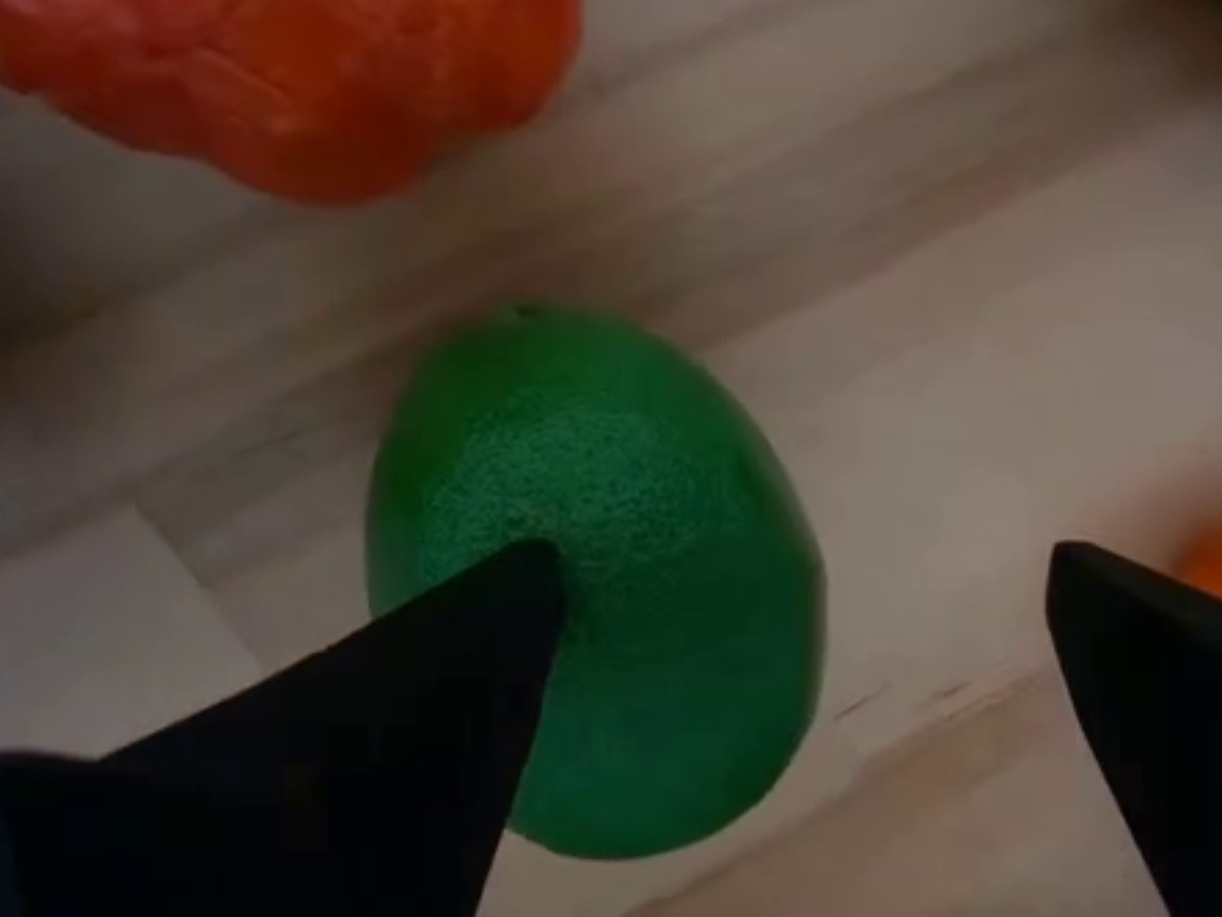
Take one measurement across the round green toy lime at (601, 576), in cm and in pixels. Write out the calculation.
Real span ≈ 7.8 cm
Endpoints: (449, 340), (749, 805)
Apparent span = sqrt((749 - 449)^2 + (805 - 340)^2) = 553 px
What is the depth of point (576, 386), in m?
0.11
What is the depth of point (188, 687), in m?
0.16
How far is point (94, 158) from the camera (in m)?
0.13
